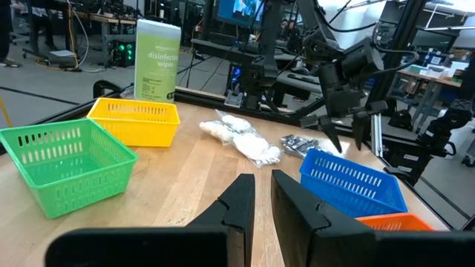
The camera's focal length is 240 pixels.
* **the orange tray at (399,222) L-R distance from jaws:** Right 203 millimeters.
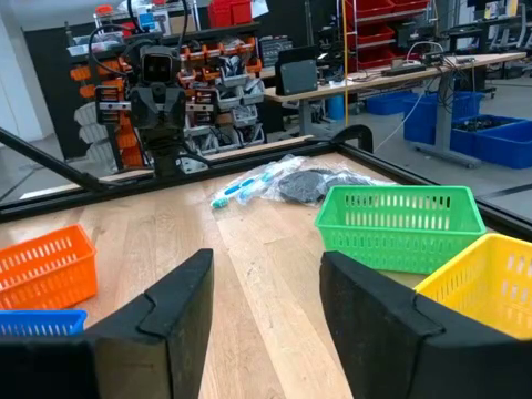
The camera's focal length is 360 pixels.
* **the orange tray at (44,259) L-R distance from jaws:** Left 250 millimeters.
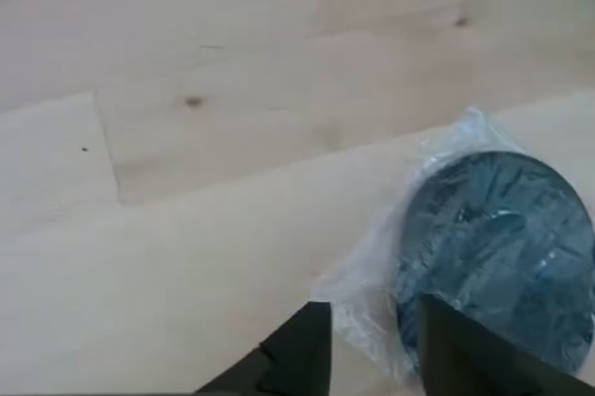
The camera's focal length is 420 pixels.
* **the dark grey disc L-R distance from jaws:** Right 52 millimeters.
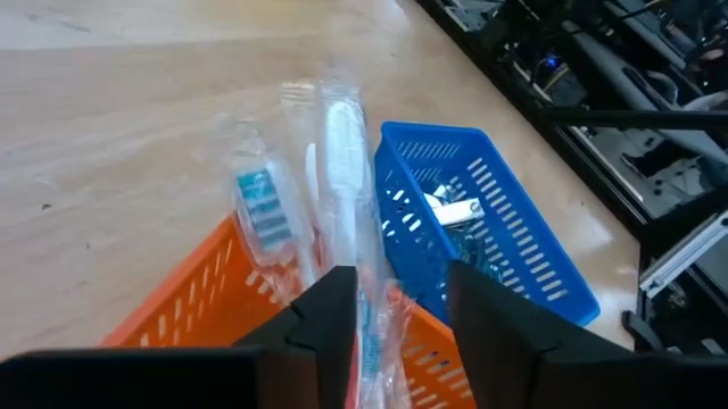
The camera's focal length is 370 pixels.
* **the blue tray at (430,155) L-R distance from jaws:** Right 36 millimeters.
